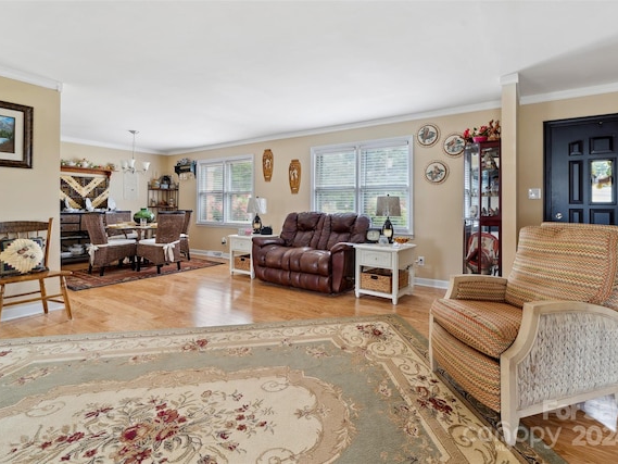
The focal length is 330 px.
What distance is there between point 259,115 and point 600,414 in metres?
4.53

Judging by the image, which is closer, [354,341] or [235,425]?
[235,425]

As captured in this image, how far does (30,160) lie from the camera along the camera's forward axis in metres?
3.24

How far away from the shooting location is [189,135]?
604 cm

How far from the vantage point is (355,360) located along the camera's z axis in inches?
90.7

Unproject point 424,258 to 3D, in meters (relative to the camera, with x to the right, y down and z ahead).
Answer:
(1.59, 0.36, 4.58)

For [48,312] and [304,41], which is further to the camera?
[48,312]

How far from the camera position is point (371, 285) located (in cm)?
387

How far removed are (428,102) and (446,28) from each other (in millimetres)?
1708

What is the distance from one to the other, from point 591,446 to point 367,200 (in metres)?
3.88

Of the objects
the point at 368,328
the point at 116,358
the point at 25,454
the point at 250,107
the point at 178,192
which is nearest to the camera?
the point at 25,454

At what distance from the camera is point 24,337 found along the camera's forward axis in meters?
2.70

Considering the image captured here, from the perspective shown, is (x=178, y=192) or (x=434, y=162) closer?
(x=434, y=162)

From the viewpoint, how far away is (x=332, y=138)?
5.33 meters

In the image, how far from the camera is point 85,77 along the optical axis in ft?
11.1

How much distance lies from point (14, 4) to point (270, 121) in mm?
3141

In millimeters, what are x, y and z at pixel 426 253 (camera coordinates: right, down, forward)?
(1618, 299, 4567)

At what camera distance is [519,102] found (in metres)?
3.79

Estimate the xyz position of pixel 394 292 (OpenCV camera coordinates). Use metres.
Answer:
(0.96, 0.68, 3.70)

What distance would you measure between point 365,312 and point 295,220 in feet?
6.66

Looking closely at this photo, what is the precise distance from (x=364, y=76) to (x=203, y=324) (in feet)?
9.33

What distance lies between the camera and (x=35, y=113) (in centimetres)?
329

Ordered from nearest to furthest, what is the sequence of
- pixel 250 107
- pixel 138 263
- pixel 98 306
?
pixel 98 306 → pixel 250 107 → pixel 138 263
